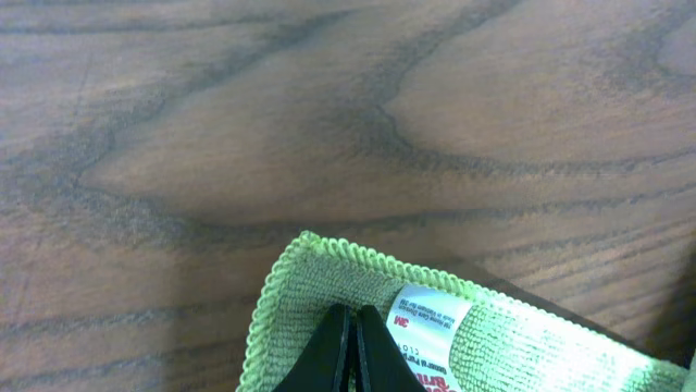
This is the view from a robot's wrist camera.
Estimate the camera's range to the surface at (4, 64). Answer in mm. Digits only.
105

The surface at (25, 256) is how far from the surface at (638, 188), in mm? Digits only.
190

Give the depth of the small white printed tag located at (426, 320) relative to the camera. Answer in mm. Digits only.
99

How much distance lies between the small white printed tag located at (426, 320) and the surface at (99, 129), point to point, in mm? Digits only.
111

